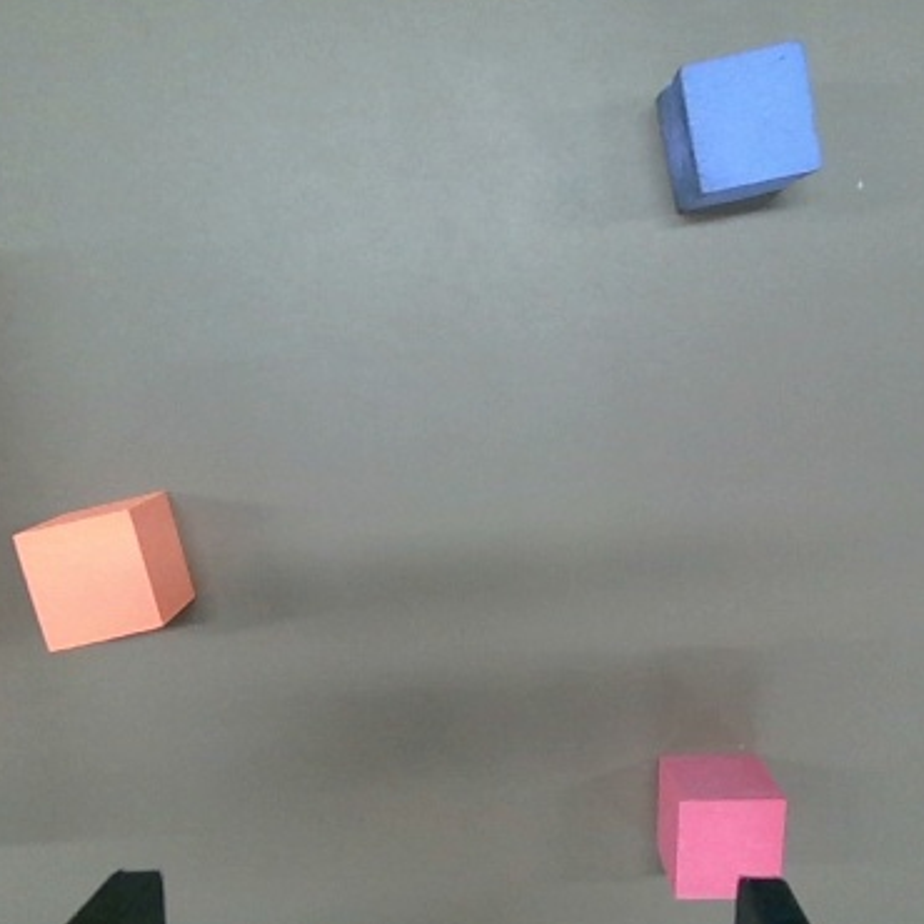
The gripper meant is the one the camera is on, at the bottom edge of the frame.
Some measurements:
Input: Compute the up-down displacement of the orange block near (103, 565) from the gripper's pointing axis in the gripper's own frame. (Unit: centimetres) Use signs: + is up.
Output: 1.8
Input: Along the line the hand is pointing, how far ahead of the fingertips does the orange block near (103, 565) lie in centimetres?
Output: 31.6
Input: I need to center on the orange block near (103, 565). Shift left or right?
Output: left
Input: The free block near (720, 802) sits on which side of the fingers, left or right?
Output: right
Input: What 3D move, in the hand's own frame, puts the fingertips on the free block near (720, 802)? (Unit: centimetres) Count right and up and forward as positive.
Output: [12.0, -11.3, 34.5]
